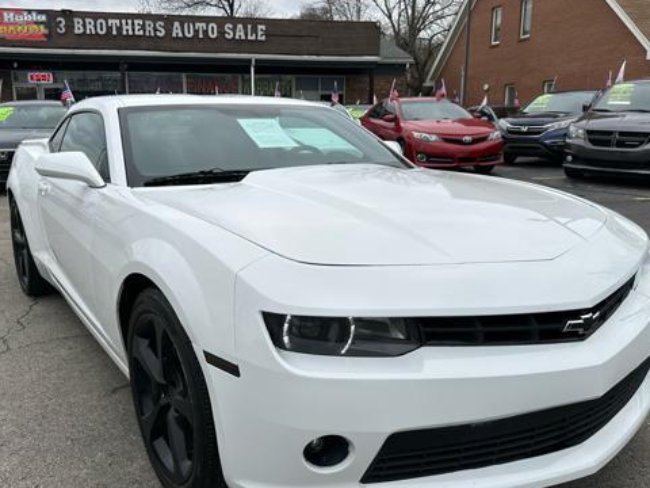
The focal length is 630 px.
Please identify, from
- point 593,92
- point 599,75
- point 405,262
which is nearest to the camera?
point 405,262

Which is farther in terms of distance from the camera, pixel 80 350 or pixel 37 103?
pixel 37 103

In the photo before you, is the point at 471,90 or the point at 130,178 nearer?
the point at 130,178

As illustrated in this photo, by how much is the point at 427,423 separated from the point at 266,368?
447 mm

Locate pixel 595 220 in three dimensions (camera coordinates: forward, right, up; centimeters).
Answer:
(245, 103, 9)

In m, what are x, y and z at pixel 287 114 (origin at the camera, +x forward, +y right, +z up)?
(3.53, -0.21, 0.72)

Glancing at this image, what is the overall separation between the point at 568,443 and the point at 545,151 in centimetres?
1146

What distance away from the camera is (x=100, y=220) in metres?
2.65

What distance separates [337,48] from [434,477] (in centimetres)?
2599

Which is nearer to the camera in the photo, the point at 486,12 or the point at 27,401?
the point at 27,401

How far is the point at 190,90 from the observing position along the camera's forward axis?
26.5 metres

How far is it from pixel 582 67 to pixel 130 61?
16900 mm

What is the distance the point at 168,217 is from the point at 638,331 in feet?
5.22

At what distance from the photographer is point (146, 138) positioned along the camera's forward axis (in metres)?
2.94

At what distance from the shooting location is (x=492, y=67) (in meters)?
28.0

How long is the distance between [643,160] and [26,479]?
30.7ft

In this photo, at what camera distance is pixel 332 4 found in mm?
45835

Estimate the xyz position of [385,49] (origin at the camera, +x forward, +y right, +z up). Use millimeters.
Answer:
(29624, 2784, 9028)

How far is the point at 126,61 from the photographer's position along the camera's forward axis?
24674 mm

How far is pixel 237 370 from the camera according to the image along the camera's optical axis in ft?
5.50

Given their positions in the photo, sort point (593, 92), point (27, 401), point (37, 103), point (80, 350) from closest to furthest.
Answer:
point (27, 401) < point (80, 350) < point (37, 103) < point (593, 92)

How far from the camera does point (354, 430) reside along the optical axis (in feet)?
5.31

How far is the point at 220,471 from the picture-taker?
1902mm
